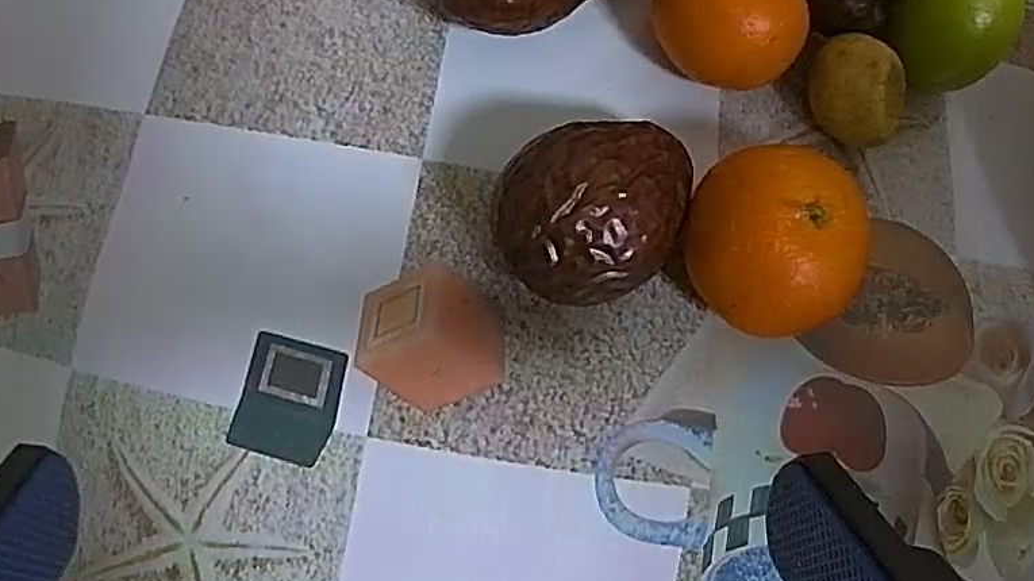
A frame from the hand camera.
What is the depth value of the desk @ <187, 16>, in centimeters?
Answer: 19.2 cm
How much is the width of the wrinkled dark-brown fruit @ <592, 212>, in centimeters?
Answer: 3.7 cm
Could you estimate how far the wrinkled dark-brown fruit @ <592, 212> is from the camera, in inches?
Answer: 5.7 in
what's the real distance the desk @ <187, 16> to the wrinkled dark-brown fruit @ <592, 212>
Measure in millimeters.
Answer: 109 mm
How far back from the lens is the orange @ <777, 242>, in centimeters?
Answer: 13.9 cm
